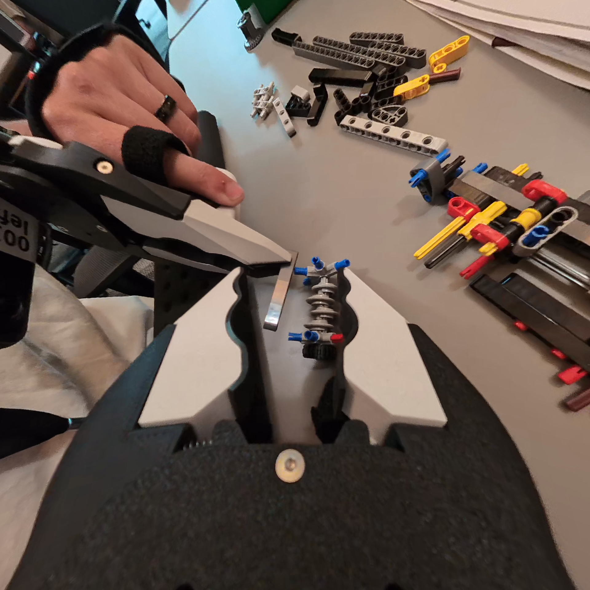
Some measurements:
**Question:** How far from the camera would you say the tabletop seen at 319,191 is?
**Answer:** Approximately 199 mm.

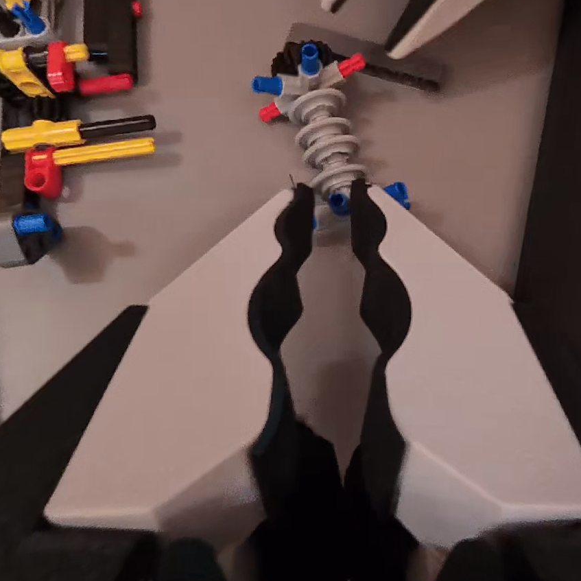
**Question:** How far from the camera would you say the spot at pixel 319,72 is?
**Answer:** Approximately 166 mm.

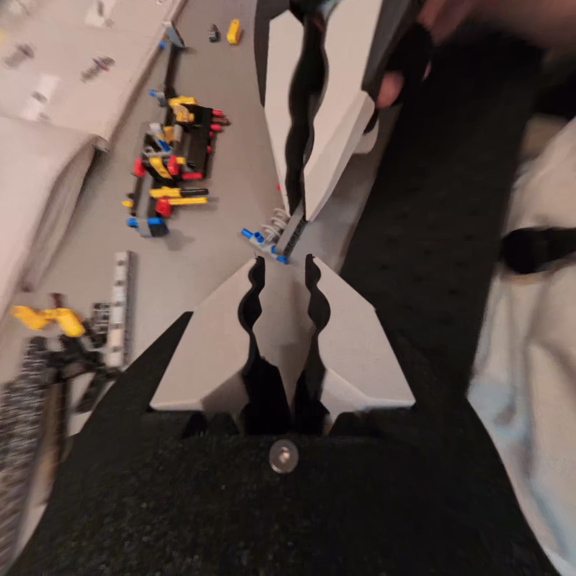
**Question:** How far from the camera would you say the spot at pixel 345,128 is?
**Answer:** Approximately 116 mm.

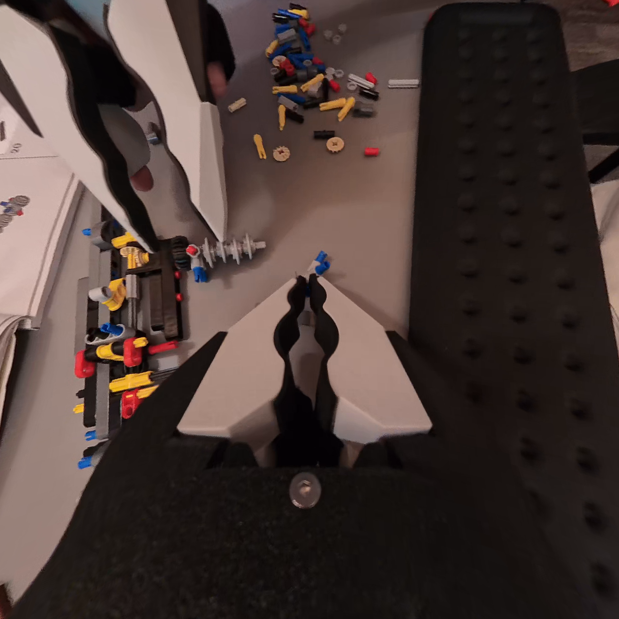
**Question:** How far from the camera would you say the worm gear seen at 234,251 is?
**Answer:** Approximately 159 mm.

